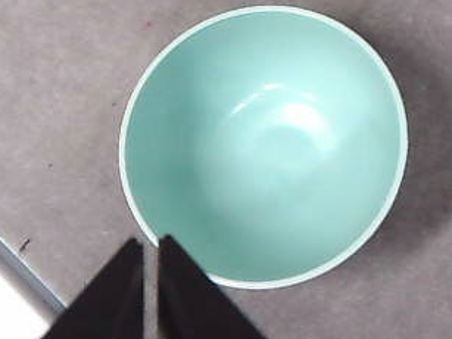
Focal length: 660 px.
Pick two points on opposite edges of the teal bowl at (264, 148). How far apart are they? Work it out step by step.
Physical size ≈ 11.8 cm
Edge pixels: (144, 74), (386, 215)
Size in pixels = √((386 − 144)² + (215 − 74)²) = 280 px
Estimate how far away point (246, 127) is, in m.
0.33
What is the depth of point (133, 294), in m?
0.10
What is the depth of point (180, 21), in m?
0.37
